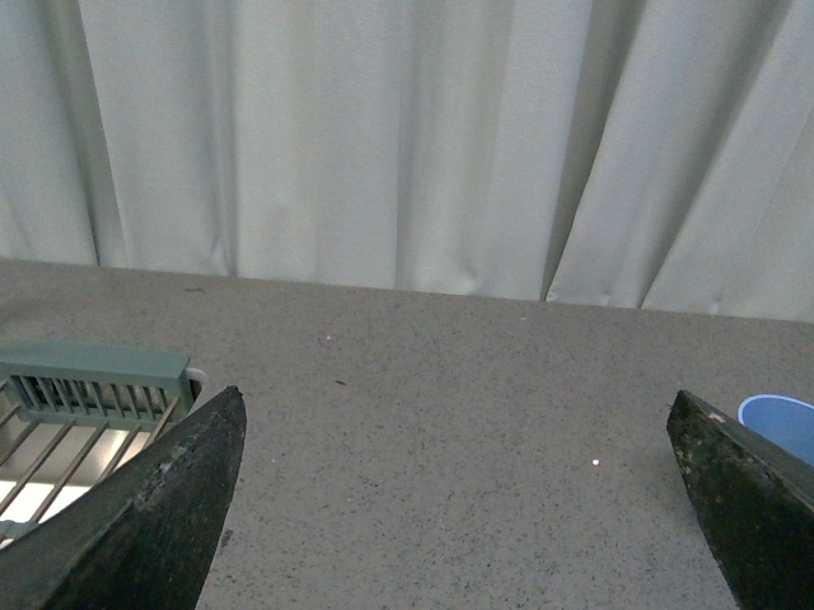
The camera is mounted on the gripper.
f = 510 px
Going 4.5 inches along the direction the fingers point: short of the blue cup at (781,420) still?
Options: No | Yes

Yes

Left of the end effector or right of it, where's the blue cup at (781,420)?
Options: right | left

right

